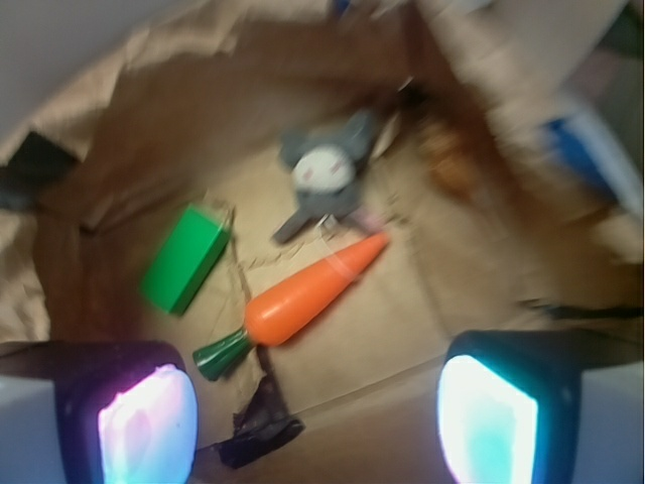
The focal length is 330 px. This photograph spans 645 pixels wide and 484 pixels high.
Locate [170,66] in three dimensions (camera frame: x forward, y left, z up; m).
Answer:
(0.154, 0.065, 0.086)

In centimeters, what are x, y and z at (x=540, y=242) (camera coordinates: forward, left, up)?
(17.2, -12.5, 0.2)

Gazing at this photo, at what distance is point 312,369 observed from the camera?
20.0 centimetres

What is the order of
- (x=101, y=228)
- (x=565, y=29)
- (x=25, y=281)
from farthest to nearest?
(x=101, y=228)
(x=565, y=29)
(x=25, y=281)

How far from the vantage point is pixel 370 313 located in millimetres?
205

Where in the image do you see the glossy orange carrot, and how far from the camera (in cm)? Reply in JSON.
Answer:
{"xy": [307, 290], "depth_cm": 19.3}

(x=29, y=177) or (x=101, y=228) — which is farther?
(x=101, y=228)

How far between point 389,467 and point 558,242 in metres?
0.153

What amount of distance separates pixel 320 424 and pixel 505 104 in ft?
0.611

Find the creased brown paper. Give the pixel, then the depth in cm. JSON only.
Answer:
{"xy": [423, 292], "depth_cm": 20.5}

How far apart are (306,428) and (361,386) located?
4.1cm

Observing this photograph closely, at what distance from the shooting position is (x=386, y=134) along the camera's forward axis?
20.8 cm

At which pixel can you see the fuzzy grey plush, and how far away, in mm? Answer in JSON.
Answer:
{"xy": [325, 170], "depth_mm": 190}

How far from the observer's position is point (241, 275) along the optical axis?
22.2cm

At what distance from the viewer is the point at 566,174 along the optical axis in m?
0.110

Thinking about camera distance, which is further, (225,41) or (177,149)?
(177,149)

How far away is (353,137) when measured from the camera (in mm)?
199

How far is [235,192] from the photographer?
23.7 centimetres

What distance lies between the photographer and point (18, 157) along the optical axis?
0.416 feet

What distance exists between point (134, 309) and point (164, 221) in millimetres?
63
